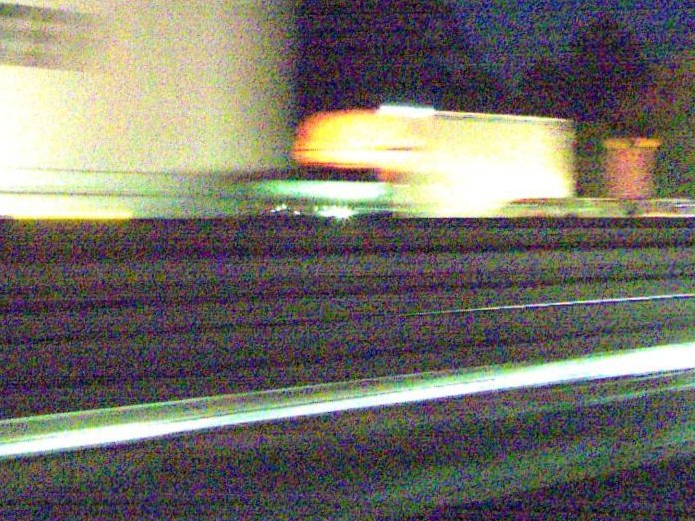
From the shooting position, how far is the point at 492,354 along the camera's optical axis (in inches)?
232

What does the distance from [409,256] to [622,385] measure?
8.95 ft

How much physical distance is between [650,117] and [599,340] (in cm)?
5413

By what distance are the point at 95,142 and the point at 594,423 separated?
7494 mm

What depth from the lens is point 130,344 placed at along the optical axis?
4247mm

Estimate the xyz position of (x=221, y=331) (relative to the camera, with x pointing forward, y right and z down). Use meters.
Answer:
(4.56, -0.59, 0.31)

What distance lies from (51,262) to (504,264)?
9.45 ft

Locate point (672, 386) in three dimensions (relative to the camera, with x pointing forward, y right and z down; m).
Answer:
(7.65, 2.21, 0.84)

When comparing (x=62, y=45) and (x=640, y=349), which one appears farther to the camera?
(x=62, y=45)

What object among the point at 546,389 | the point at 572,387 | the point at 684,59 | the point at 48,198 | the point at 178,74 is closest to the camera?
the point at 546,389

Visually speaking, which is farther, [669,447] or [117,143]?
[117,143]

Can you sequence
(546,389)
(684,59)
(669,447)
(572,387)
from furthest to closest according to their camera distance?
(684,59), (572,387), (546,389), (669,447)

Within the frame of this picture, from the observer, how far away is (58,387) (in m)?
4.05

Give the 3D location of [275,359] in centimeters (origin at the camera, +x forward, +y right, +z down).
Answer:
(487, -37, 46)

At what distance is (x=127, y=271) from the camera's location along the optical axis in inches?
164

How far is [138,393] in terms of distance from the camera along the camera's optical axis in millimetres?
4280

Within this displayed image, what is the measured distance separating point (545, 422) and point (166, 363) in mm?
2746

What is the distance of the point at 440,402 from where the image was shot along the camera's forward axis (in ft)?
19.7

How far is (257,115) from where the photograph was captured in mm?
13638

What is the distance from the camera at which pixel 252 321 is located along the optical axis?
4.67 metres

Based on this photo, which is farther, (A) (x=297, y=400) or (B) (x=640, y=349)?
(B) (x=640, y=349)

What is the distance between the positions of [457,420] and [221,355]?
1.89 m

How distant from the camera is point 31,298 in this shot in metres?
3.96
